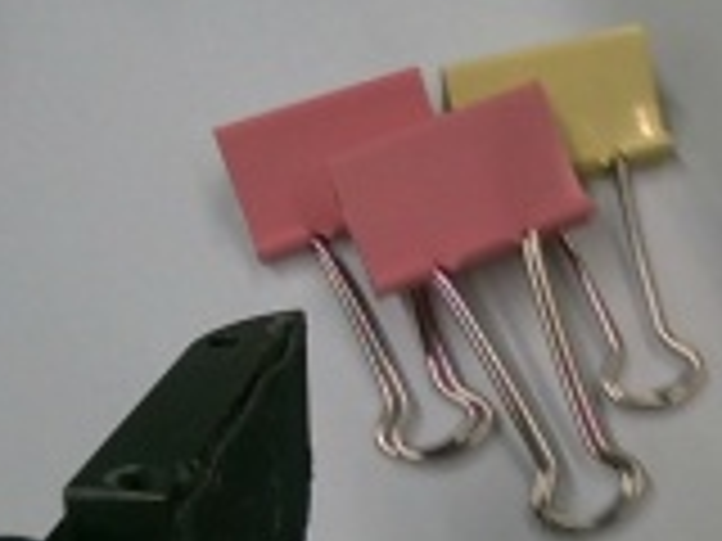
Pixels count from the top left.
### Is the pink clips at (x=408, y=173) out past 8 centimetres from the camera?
yes

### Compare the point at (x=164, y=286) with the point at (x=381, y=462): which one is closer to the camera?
the point at (x=381, y=462)

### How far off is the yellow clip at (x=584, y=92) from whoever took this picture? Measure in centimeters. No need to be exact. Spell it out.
nineteen centimetres

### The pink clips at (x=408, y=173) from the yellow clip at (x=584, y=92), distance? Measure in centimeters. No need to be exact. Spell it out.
four centimetres

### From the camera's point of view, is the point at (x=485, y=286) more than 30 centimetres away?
no

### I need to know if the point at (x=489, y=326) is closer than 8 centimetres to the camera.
no

